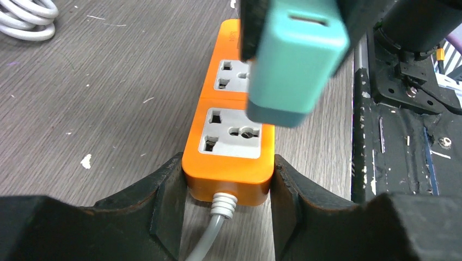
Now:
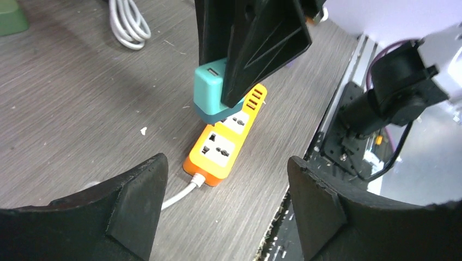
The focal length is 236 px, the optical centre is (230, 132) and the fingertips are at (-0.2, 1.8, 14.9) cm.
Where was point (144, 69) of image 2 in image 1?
[65, 65]
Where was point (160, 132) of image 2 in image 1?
[116, 154]
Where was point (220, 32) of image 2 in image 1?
out of view
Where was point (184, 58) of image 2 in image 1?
[125, 32]
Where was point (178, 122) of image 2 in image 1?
[142, 128]
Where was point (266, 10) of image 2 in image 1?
out of view
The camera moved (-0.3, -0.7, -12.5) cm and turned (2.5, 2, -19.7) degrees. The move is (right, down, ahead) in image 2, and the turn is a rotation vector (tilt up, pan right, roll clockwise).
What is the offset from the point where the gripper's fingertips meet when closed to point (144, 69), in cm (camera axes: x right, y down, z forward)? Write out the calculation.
Match in image 1: (65, 65)
Lens distortion: small
Corrected for the turn = (65, 65) rotated by (-2.5, -2, 19.7) degrees = (87, 21)
Shift in x = 87 - 144 = -57 px
Pixels from centre = 87 - 230 = -143 px
Depth = (focal length * move right - pixels from centre * move ahead) / shift = (236 * (-0.3) - (-143) * (-12.5)) / (-57) = (-70.8 - 1787.5) / (-57) = -1858.3 / (-57) = 32.6 cm
Right of the camera = (x - centre x) * depth / focal length = (144 - 230) * 32.6 / 236 = -11.9 cm
Down from the camera = (y - centre y) * depth / focal length = (69 - 132) * 32.6 / 236 = -8.7 cm
Offset = (right, down, depth) - fingertips = (-11.9, -8.7, 32.6) - (-0.2, 1.8, 14.9) = (-11.7, -10.5, 17.7) cm
Between the fingers? no
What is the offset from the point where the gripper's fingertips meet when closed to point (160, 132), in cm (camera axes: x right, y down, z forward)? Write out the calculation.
Match in image 1: (116, 154)
Lens distortion: small
Corrected for the turn = (116, 154) rotated by (-2.5, -2, 19.7) degrees = (103, 123)
Shift in x = 103 - 160 = -57 px
Pixels from centre = 103 - 230 = -127 px
Depth = (focal length * move right - pixels from centre * move ahead) / shift = (236 * (-0.3) - (-127) * (-12.5)) / (-57) = (-70.8 - 1587.5) / (-57) = -1658.3 / (-57) = 29.1 cm
Right of the camera = (x - centre x) * depth / focal length = (160 - 230) * 29.1 / 236 = -8.6 cm
Down from the camera = (y - centre y) * depth / focal length = (132 - 132) * 29.1 / 236 = 0.0 cm
Offset = (right, down, depth) - fingertips = (-8.6, 0.0, 29.1) - (-0.2, 1.8, 14.9) = (-8.4, -1.8, 14.2) cm
Between the fingers? no
